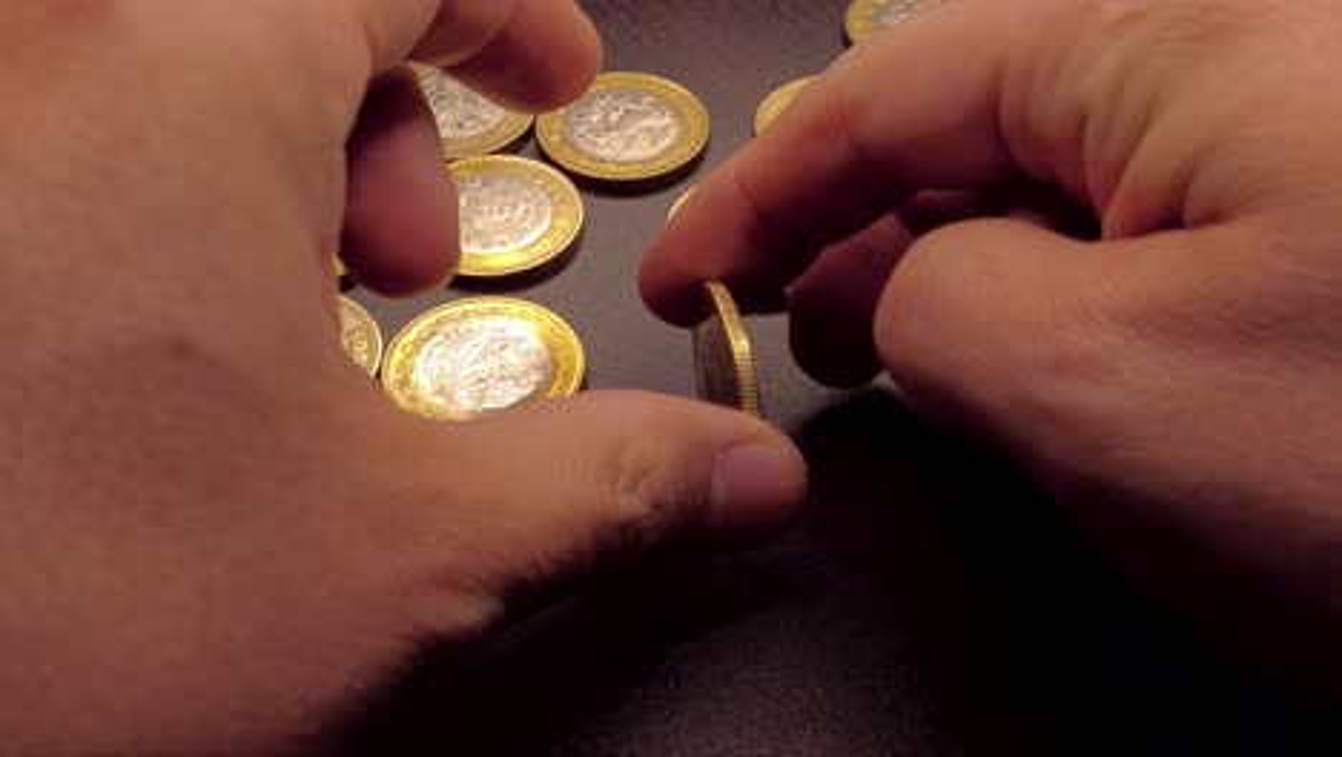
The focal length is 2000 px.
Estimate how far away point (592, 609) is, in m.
0.20
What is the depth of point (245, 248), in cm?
16.0
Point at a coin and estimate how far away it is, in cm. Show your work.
Pixel: (483, 359)
Opposite edges: (382, 371), (580, 348)
Size in pixels = √((580 - 382)² + (371 - 348)²) = 199 px
Real size ≈ 2.3 cm
Depth = focal length × real size / size in pixels = 2000 × 2.3 / 199 = 23.1 cm
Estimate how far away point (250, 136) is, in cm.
16.3
